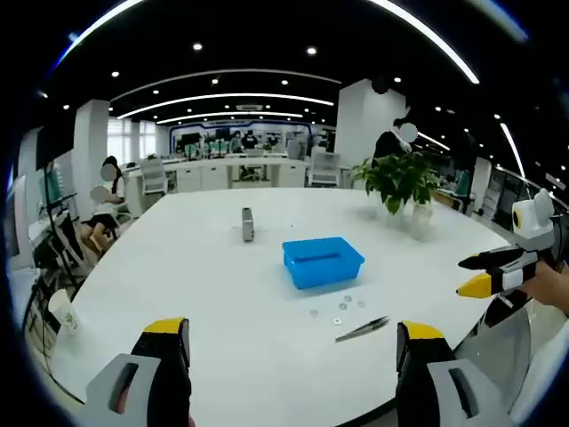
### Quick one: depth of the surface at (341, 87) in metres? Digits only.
3.08

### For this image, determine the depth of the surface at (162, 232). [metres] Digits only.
0.54

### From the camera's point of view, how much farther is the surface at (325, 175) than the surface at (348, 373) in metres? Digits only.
2.71

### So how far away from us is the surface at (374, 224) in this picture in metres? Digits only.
0.74

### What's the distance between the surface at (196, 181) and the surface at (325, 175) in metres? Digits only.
2.01

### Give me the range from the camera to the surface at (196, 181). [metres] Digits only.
2.40

